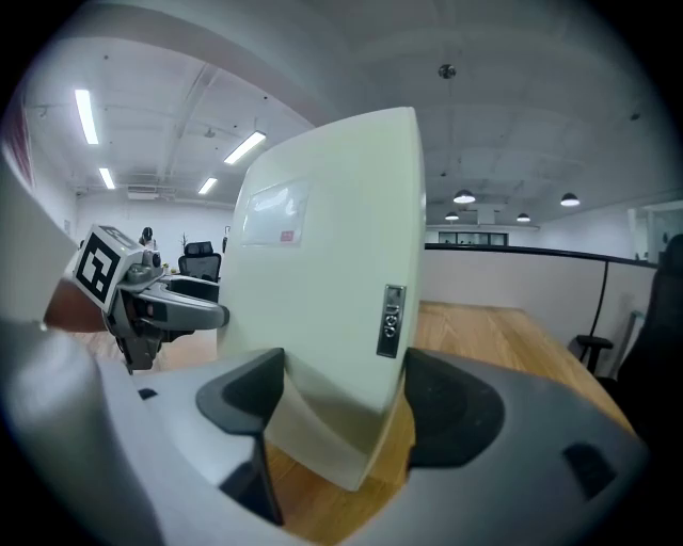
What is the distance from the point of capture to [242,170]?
3455 millimetres

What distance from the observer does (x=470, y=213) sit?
185.42 inches

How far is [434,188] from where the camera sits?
398.8 centimetres

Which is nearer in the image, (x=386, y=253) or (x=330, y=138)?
(x=386, y=253)

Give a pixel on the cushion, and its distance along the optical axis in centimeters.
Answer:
[320,278], 9.1 centimeters

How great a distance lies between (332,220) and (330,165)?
1.59 inches

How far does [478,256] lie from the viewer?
540 millimetres

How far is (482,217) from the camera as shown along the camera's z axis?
441.4 cm

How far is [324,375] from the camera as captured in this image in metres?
0.08

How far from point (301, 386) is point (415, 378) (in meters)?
0.07

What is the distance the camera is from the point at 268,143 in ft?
9.17

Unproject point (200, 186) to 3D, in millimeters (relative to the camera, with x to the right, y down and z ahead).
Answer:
(-4175, -2478, 3530)

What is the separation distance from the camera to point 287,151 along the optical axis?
11.3 cm

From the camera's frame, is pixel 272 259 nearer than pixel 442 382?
No

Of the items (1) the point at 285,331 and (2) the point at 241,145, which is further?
(2) the point at 241,145

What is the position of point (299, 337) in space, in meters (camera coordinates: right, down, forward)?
(-0.026, 0.042, 0.093)

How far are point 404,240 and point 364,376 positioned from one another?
71mm
